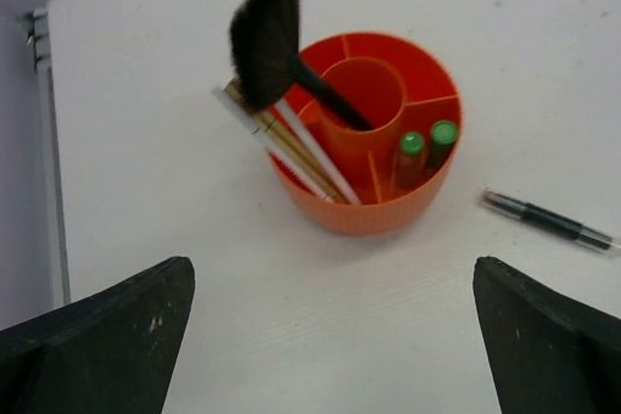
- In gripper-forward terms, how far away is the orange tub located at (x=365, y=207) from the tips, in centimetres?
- 13 cm
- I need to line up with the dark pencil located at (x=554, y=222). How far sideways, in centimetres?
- right: 18 cm
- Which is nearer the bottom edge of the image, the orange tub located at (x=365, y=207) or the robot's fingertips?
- the robot's fingertips
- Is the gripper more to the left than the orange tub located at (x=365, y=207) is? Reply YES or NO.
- YES
